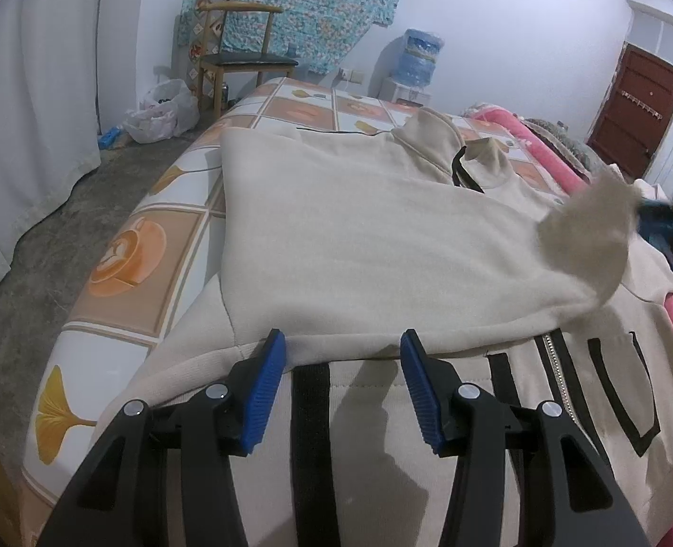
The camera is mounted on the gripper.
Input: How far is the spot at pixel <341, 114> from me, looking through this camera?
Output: 38.7 centimeters
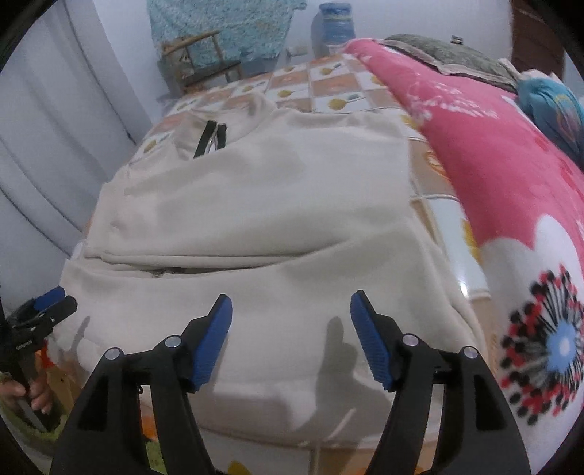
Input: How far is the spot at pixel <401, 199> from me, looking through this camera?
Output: 15.7 centimeters
